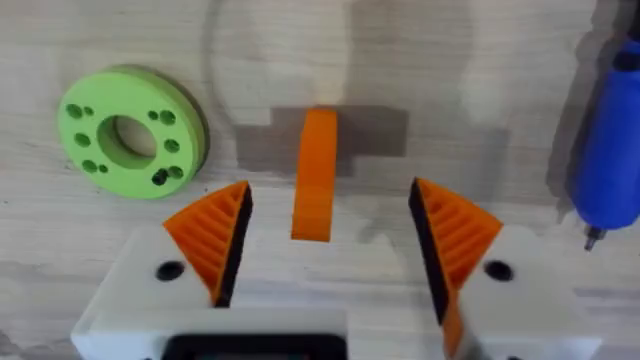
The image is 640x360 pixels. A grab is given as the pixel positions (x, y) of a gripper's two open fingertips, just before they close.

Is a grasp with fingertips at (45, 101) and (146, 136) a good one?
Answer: Yes

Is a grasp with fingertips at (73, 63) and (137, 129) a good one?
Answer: Yes

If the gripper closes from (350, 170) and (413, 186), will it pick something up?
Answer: No

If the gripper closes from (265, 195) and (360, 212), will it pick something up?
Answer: Yes

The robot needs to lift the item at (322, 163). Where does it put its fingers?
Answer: [[277, 173], [354, 177]]

